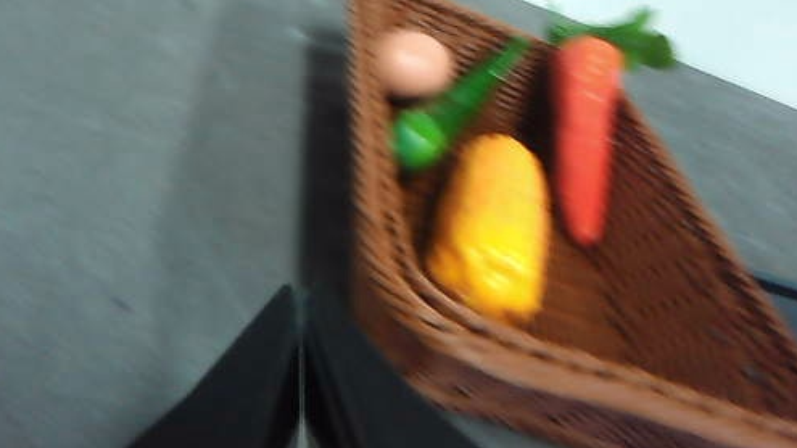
1. The gripper needs to line up with the carrot; what side-to-side move does that take, in millimetres?
163 mm to the right.
2. Which way is the basket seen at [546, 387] from the hand, and how far along each of the hand's axes, in millimetres?
75 mm to the right, 84 mm down, 81 mm forward.
3. Along the gripper's axis, how far is the corn ahead of the jaws, in millimetres?
Approx. 160 mm.
4. What distance along the pointing axis separates the jaws from the carrot, in millimetres?
Approx. 293 mm.
5. Where's the green vegetable relative to the claw, left or right?
Right.
6. Looking down the gripper's axis, how far ahead of the tips is the green vegetable, in millimetres?
Approx. 280 mm.
7. Is the corn left or right of the robot hand?
Right.
